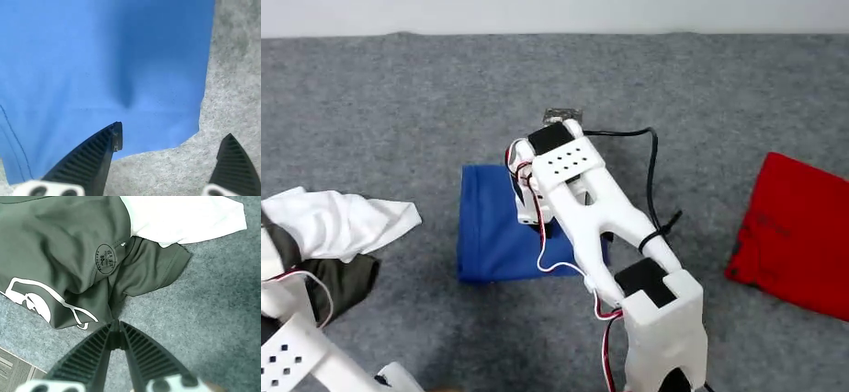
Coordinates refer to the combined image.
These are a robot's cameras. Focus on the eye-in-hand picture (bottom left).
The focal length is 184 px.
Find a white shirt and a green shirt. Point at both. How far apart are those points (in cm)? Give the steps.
White shirt: at (179, 216), depth ≈ 21.3 cm
Green shirt: at (60, 257), depth ≈ 19.3 cm
Offset across the image ≈ 13.9 cm
Depth offset = 21.3 − 19.3 = 2.0 cm
Distance = √(offset across the image² + depth offset²) = √(13.9² + 2.0²) = 14.0 cm
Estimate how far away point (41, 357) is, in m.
0.280
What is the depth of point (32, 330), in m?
0.283
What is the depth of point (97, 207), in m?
0.192
